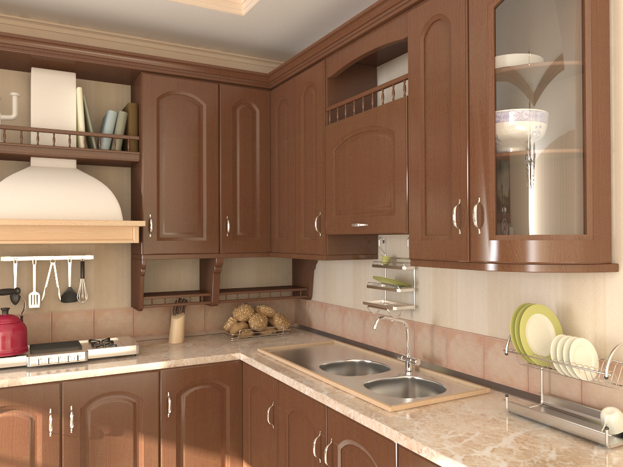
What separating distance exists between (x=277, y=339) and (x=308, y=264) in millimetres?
503

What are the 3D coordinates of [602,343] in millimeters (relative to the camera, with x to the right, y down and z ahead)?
(886, 336, 1642)

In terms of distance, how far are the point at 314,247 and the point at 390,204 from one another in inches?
24.2

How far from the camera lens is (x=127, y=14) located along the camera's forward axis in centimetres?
265

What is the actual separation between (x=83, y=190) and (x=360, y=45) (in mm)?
1437

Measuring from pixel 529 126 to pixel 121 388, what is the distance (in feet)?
6.36

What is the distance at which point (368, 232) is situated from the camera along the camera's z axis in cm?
220

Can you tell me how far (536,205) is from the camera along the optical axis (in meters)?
1.59

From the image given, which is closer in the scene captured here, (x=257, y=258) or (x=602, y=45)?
(x=602, y=45)

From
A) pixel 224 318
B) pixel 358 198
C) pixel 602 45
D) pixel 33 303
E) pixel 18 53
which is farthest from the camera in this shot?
pixel 224 318

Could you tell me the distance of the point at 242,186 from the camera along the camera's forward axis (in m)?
2.96

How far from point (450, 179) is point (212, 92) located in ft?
5.19

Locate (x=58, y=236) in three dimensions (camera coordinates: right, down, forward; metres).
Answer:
(-1.13, 0.01, 2.41)

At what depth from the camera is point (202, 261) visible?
3.09 metres

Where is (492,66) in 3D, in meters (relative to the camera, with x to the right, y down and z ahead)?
(0.55, -0.51, 1.65)

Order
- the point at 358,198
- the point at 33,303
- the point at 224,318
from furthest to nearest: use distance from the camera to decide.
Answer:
the point at 224,318 → the point at 33,303 → the point at 358,198

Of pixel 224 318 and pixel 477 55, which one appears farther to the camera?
pixel 224 318

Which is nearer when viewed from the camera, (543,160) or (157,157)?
(543,160)

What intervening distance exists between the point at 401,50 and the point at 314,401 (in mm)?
1564

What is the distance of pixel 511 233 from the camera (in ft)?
5.32

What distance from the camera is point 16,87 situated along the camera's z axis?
2706 mm

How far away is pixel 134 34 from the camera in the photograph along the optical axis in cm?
292

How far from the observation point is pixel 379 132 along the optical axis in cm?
215
